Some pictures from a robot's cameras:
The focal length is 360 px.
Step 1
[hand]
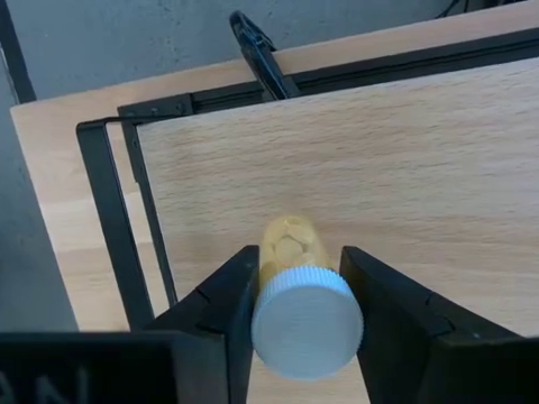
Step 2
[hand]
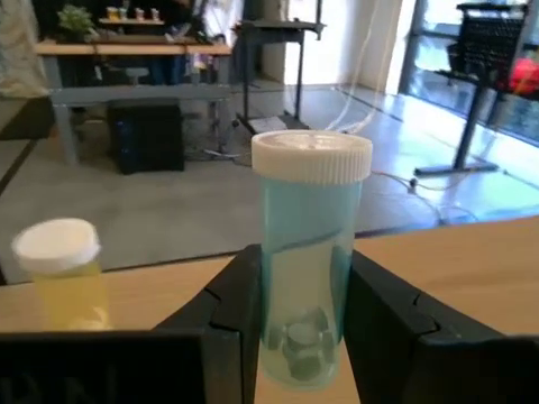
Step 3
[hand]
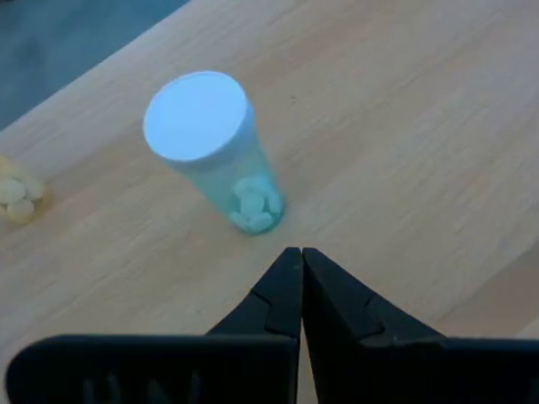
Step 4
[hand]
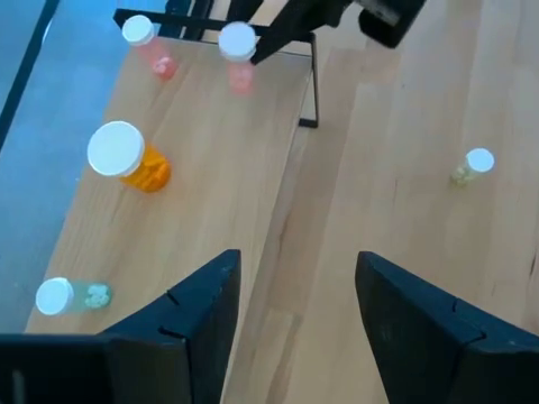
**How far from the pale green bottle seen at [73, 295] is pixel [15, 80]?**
166.4 centimeters

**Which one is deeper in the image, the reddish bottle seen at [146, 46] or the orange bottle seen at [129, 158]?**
the reddish bottle

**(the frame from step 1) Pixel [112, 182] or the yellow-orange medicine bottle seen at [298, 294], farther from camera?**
pixel [112, 182]

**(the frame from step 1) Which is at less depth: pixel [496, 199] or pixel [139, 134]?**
pixel [496, 199]

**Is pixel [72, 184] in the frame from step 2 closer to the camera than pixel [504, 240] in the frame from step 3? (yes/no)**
no

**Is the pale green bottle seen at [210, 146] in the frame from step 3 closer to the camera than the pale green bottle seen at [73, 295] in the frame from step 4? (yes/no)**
yes

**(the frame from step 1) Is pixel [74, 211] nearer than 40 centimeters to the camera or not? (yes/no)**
yes

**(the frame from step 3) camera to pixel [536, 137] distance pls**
12.1 centimeters

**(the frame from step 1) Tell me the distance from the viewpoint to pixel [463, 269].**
12.7 centimeters

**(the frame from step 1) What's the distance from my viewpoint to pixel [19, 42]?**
109.6 centimeters

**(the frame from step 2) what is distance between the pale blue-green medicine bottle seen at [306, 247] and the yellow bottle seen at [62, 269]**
9.6 centimeters

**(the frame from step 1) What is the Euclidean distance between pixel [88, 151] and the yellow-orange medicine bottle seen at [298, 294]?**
8.3 centimeters

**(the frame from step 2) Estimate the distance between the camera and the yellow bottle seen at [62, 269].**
12.9 centimeters

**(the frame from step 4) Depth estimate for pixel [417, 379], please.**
7.2 centimeters

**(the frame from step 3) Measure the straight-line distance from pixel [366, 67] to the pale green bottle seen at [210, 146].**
9.3 centimeters

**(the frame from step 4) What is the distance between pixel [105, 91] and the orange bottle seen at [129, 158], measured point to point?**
134.2 centimeters

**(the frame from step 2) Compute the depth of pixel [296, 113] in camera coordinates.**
321.6 centimeters

